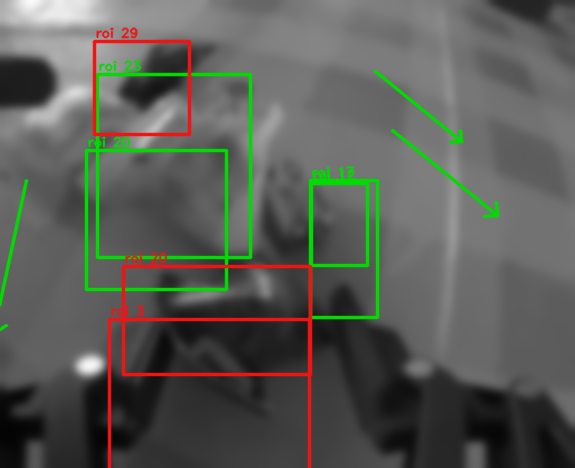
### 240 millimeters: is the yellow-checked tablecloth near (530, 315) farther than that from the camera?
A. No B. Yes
A

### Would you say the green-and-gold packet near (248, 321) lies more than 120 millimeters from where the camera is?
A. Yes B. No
B

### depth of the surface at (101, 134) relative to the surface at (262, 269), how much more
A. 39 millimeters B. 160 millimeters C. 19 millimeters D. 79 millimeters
A

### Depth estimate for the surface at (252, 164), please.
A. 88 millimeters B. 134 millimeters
B

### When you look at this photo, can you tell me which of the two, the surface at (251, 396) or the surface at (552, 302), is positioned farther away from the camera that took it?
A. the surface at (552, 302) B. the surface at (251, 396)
A

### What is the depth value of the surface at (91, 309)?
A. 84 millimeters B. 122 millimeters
B

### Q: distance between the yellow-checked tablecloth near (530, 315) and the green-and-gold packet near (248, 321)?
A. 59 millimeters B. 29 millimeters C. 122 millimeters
C

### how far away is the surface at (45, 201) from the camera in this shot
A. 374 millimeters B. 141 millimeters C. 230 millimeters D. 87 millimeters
B

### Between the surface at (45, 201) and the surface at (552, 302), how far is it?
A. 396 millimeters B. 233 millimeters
B

